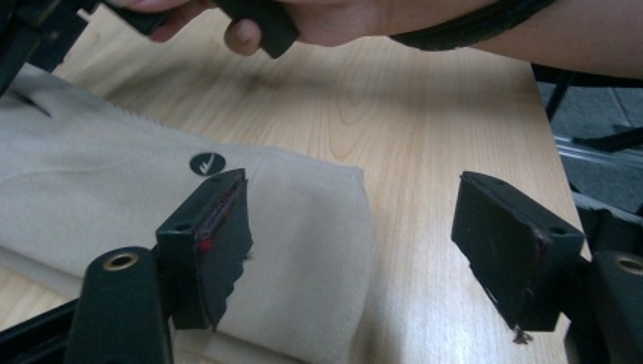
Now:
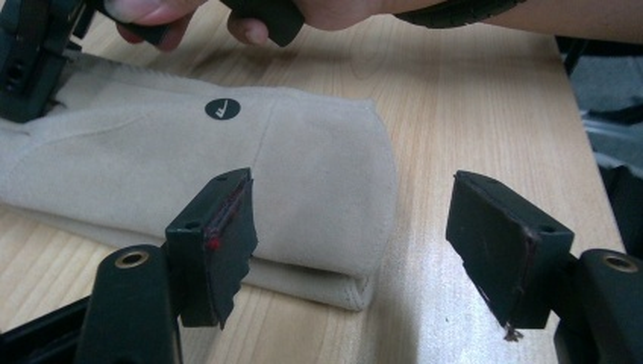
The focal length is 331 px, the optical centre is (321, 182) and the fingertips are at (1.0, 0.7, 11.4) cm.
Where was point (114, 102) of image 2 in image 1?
[98, 141]
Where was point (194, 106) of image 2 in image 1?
[179, 158]
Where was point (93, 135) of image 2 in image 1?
[73, 174]
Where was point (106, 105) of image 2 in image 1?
[90, 143]
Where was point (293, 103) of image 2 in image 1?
[279, 165]
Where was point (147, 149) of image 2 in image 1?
[126, 196]
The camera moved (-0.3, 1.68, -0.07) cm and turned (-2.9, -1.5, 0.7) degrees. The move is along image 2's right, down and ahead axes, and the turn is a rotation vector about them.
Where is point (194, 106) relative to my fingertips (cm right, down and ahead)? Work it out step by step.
Match in image 1: (179, 158)
Lens distortion: small
With the camera's turn undone = (179, 158) rotated by (2.9, 1.5, -0.7) degrees = (188, 143)
Shift in y = 143 - 106 = 37 px
Pixels from centre = 143 - 182 = -39 px
Depth = (focal length * move down - pixels from centre * move ahead) / shift = (331 * 1.68 - (-39) * (-0.07)) / 37 = (556.08 - 2.73) / 37 = 553.35 / 37 = 15.0 cm
Right of the camera = (x - centre x) * depth / focal length = (194 - 321) * 15.0 / 331 = -5.8 cm
Down from the camera = (y - centre y) * depth / focal length = (106 - 182) * 15.0 / 331 = -3.4 cm
Offset = (right, down, depth) - fingertips = (-5.8, -3.4, 15.0) - (1.0, 0.7, 11.4) = (-6.8, -4.1, 3.6) cm
Between the fingers? no
